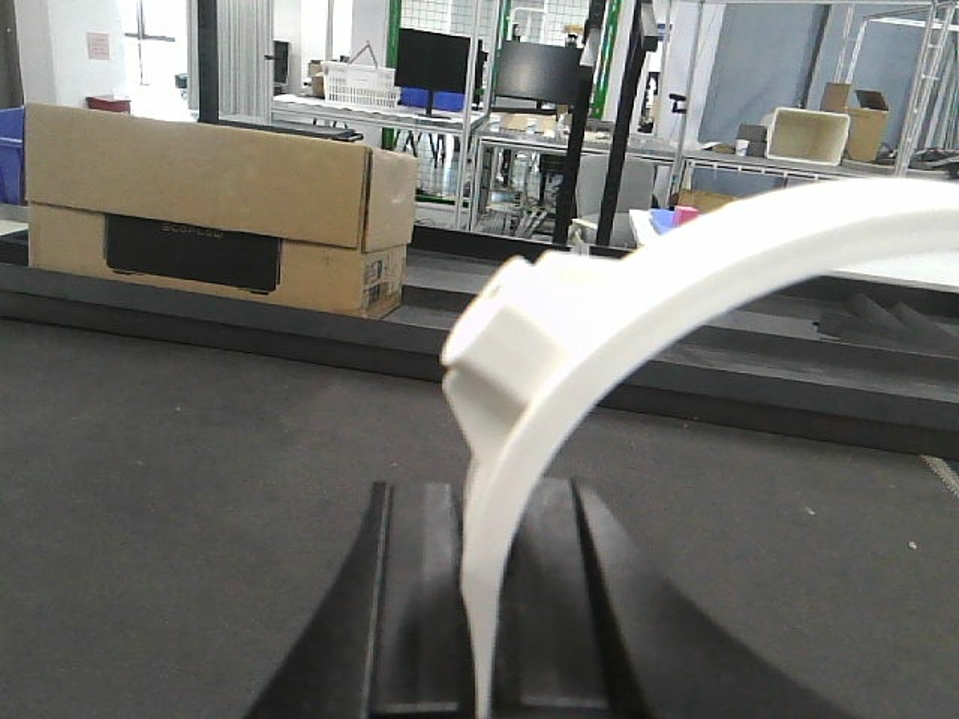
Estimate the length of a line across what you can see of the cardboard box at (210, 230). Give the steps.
Real span ≈ 21.7 cm
Endpoints: (202, 292), (225, 127)
Apparent span = √((225 − 202)² + (292 − 127)²) = 167 px
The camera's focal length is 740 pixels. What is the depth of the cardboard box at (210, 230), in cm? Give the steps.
Depth = focal length × real span / apparent span = 740 × 21.7 / 167 = 96.2 cm
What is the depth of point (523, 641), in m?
0.080
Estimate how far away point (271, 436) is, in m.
0.806
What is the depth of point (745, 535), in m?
0.721
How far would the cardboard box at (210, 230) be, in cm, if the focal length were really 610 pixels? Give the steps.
Depth = focal length × real span / apparent span = 610 × 21.7 / 167 = 79.3 cm
